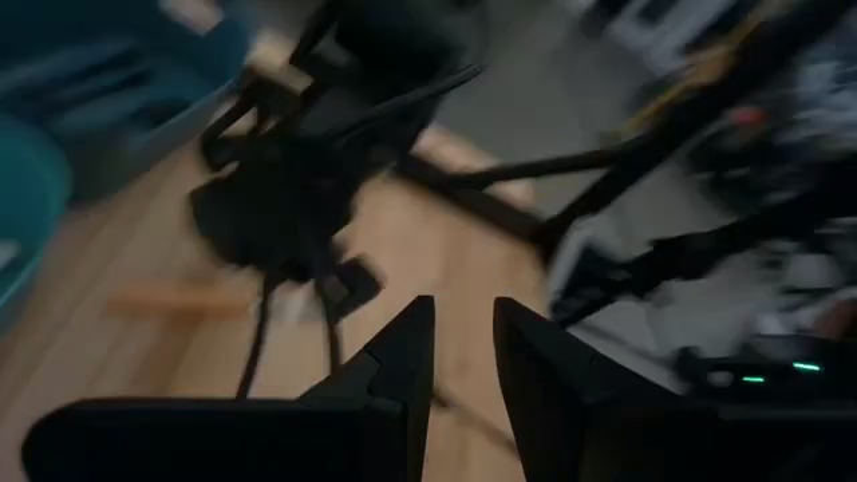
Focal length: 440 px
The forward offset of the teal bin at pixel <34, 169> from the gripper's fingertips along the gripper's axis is 19cm.
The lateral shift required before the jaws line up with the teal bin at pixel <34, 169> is 27cm to the left.
